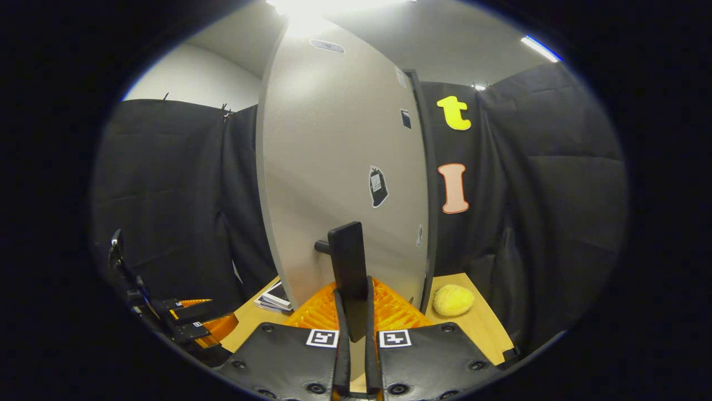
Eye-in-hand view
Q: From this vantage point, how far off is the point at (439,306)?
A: It's 20.9 inches away.
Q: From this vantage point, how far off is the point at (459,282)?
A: Somewhere near 28.8 inches.
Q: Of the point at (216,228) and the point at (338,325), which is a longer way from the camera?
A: Probably the point at (216,228).
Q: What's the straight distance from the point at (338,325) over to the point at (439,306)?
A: I'd say 26.9 inches.
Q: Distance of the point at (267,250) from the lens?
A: The depth is 36.4 inches.
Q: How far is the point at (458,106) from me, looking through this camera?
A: It's 33.4 inches away.
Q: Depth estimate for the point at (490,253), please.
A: About 31.7 inches.
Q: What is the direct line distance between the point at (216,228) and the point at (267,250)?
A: I get 14.6 inches.
